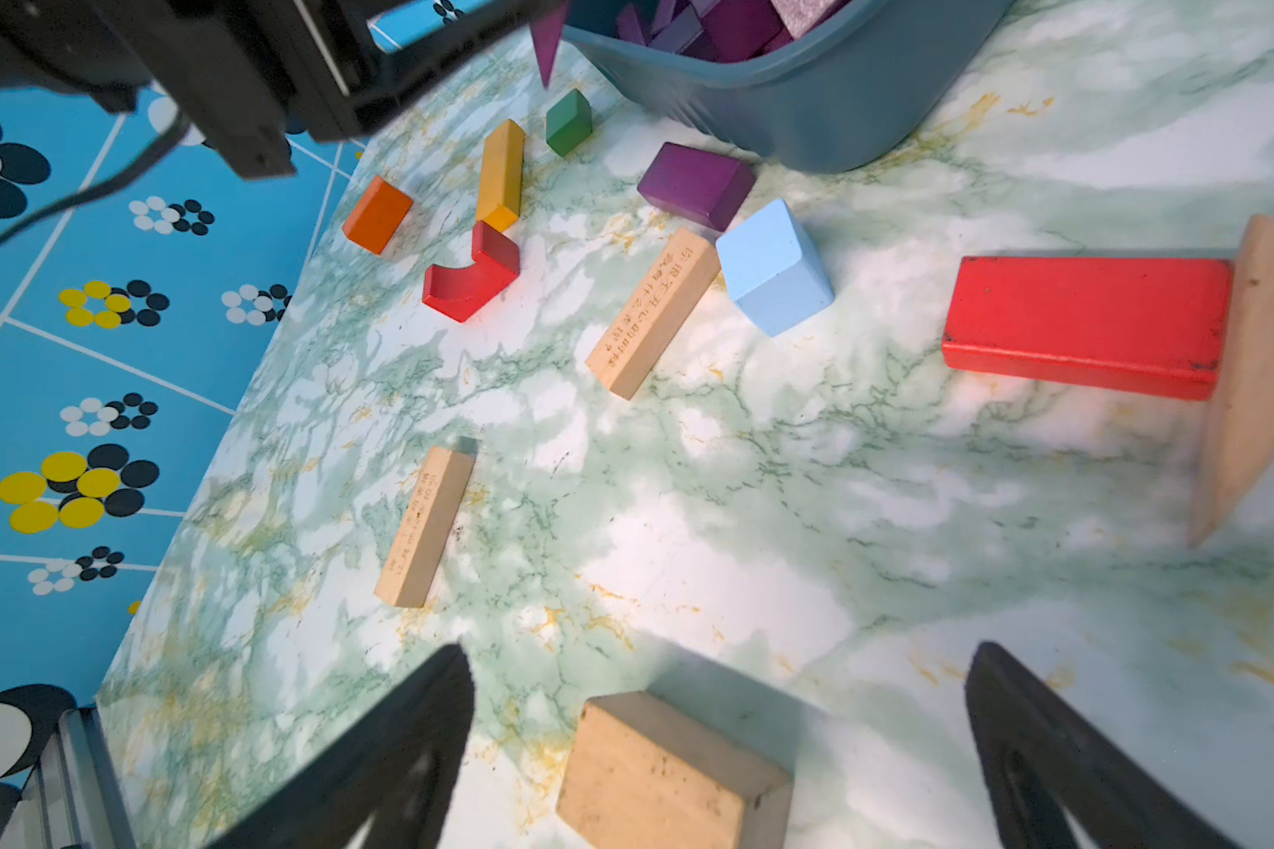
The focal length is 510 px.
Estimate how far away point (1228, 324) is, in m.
0.116
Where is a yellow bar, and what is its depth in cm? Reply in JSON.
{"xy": [501, 185], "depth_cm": 34.7}
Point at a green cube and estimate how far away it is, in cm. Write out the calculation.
Location: (572, 121)
Edge pixels: (547, 141), (590, 105)
Apparent size = sqrt((590 - 547)**2 + (141 - 105)**2) = 56 px
Physical size ~ 3.6 cm
Depth = focal length * physical size / apparent size = 510 * 3.6 / 56 = 32.8 cm
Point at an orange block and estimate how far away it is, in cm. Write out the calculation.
Location: (378, 214)
Edge pixels: (358, 244), (395, 188)
Apparent size = sqrt((395 - 358)**2 + (244 - 188)**2) = 67 px
Physical size ~ 5.7 cm
Depth = focal length * physical size / apparent size = 510 * 5.7 / 67 = 43.4 cm
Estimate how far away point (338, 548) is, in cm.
31.7
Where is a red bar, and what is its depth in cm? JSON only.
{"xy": [1101, 322], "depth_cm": 13.1}
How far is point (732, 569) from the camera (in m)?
0.176
